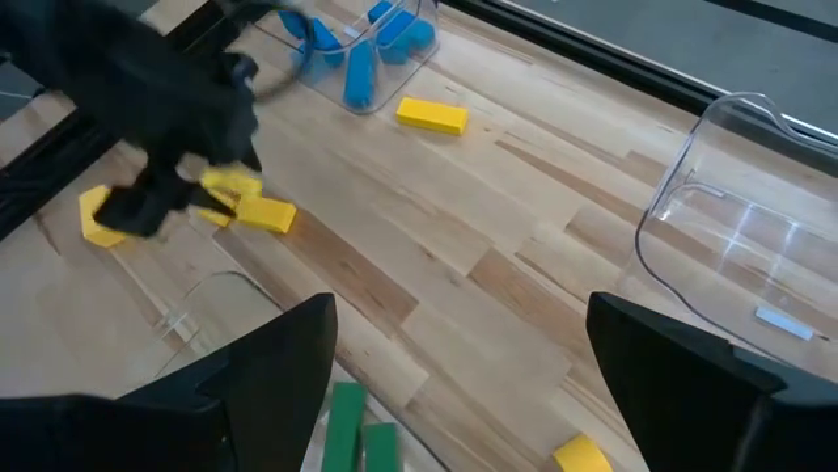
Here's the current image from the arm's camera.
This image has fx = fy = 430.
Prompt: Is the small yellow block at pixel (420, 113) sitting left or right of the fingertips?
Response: left

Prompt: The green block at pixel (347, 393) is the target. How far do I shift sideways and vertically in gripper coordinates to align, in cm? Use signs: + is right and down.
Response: [-7.9, 19.6]

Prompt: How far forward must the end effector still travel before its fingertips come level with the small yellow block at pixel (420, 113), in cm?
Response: 39.2

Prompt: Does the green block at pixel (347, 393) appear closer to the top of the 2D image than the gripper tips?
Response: no

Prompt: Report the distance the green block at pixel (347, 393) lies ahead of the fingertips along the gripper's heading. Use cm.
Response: 19.6

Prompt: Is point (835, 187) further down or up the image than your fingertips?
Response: up

